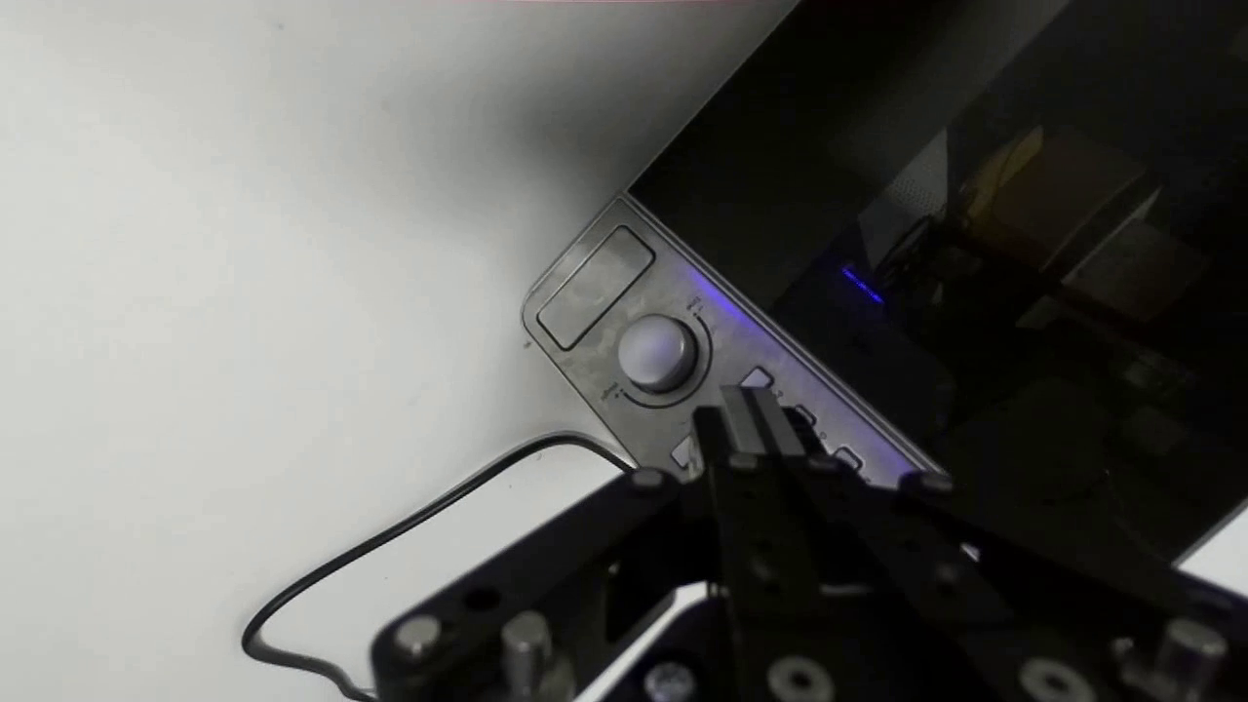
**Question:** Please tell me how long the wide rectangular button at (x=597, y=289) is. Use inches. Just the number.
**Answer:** 2

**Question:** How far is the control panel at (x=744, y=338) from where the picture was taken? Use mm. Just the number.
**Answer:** 263

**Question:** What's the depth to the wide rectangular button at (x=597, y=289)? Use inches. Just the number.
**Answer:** 12

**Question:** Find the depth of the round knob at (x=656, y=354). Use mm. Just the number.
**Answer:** 266

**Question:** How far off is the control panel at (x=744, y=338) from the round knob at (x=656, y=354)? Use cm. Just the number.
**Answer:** 4

